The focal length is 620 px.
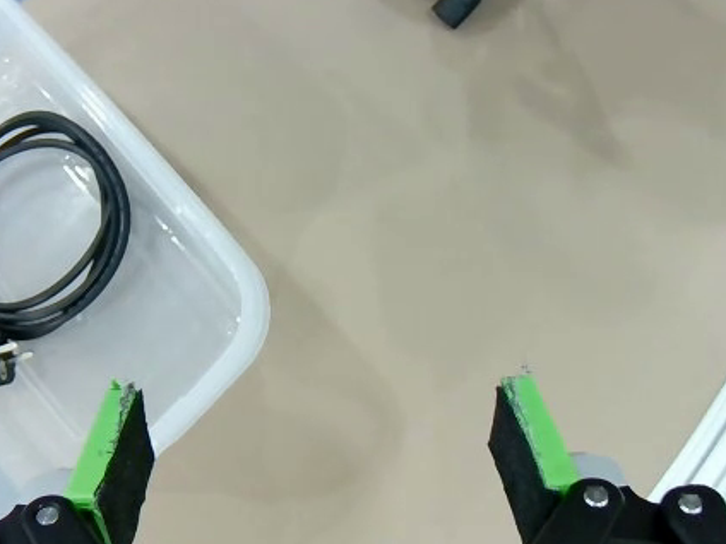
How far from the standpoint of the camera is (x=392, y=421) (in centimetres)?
37.3

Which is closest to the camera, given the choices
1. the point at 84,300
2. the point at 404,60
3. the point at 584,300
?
the point at 84,300

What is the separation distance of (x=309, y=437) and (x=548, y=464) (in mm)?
280

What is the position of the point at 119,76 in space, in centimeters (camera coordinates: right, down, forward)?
(-17.8, -14.3, 41.3)

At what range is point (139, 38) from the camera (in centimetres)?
41.8

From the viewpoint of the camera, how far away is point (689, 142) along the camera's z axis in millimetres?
402

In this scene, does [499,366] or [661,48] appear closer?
[499,366]

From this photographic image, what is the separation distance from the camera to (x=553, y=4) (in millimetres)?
420

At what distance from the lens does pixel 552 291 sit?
38.6 cm

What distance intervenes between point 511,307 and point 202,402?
0.20 meters

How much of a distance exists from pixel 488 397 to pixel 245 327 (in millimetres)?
173

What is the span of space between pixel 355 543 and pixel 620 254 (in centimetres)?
25.2

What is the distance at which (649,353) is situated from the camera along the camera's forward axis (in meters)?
0.38

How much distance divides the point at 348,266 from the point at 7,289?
0.24m

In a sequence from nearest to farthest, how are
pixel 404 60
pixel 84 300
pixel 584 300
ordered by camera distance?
1. pixel 84 300
2. pixel 584 300
3. pixel 404 60

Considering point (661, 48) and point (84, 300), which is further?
point (661, 48)

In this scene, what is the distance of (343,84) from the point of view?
16.12 inches

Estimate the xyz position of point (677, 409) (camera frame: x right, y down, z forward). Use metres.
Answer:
(0.210, 0.094, 0.372)

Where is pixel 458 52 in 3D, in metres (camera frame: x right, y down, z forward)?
(0.068, -0.154, 0.413)

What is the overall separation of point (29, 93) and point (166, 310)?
7.95 inches

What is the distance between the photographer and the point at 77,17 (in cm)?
42.2

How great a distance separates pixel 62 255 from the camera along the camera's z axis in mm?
387

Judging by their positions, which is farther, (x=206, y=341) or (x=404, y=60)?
(x=404, y=60)
